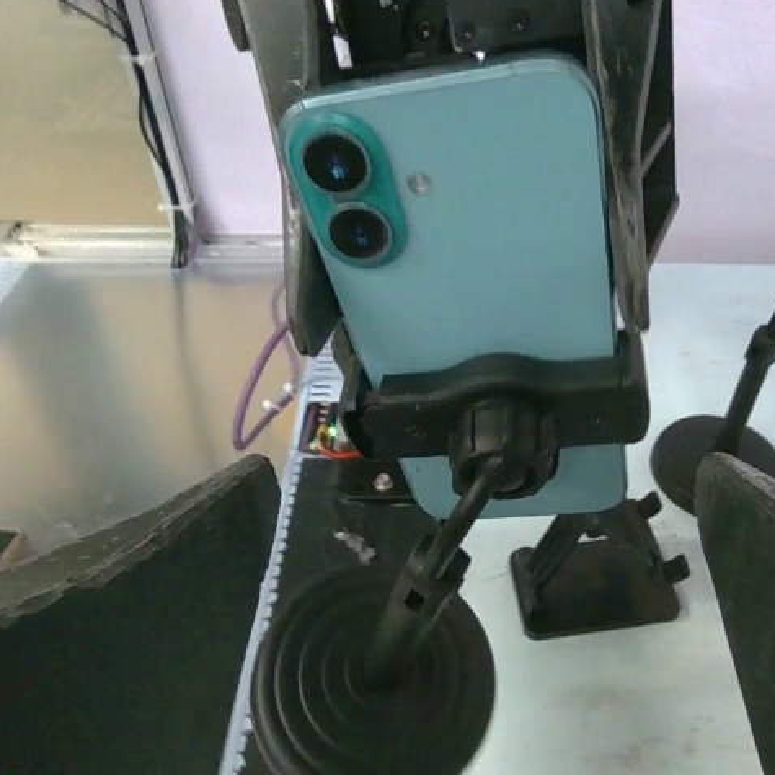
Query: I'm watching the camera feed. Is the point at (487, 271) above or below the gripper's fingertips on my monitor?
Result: above
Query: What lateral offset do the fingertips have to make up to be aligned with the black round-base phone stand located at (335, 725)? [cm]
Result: 6.4 centimeters left
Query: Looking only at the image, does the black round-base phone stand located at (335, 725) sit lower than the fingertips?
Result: yes
